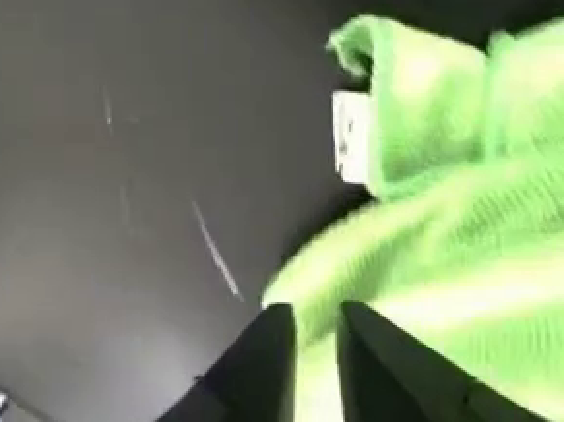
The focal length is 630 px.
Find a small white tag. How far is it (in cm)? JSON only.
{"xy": [351, 103], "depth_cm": 16.6}
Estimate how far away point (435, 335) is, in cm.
14.3
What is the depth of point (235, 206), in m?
0.196
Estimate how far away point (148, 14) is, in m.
0.170
